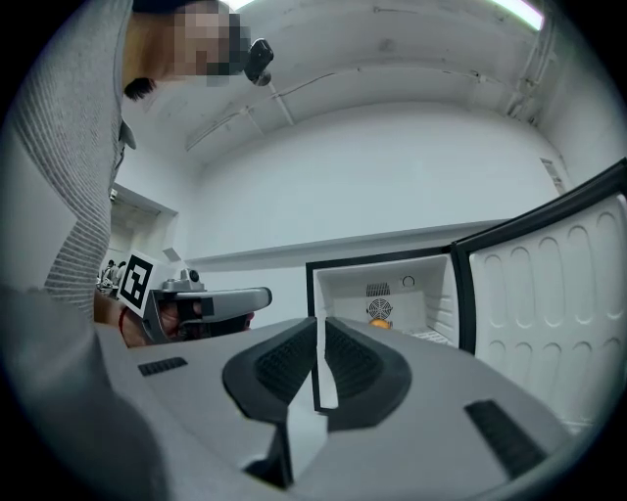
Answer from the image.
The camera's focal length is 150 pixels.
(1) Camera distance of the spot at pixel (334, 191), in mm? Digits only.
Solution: 1176
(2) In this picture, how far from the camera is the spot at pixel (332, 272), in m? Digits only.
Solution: 0.411
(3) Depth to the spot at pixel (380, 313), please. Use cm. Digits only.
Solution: 50.7
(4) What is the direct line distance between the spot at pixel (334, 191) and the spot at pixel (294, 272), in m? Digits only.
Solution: 0.749
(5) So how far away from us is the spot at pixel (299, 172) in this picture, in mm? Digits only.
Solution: 1344
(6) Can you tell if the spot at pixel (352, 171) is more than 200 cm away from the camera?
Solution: No
